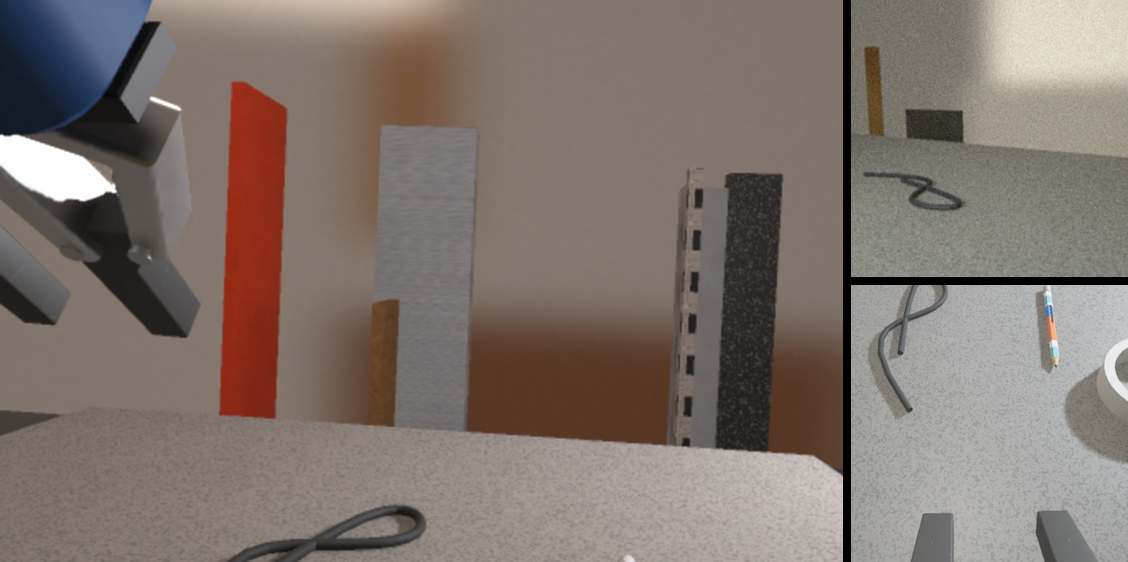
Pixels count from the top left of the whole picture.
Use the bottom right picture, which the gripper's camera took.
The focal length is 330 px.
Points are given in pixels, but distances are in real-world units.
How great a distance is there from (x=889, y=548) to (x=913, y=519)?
0.028 metres

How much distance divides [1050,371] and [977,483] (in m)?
0.143

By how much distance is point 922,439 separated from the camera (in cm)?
29.6

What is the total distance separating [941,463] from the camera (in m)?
0.284

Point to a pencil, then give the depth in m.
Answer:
(1050, 325), 0.371 m

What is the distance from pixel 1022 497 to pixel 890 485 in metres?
0.110

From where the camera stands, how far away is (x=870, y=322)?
0.376 metres

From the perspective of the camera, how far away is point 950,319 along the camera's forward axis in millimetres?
384

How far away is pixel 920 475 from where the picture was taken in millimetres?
277

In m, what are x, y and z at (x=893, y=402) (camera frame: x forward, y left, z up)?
(0.316, 0.094, 0.021)

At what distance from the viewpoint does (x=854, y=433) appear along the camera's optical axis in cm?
29.5

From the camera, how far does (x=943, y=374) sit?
0.338 meters

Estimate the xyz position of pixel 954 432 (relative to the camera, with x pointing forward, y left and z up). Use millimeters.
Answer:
(301, 33, -8)

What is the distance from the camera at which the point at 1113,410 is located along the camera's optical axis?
1.047 ft
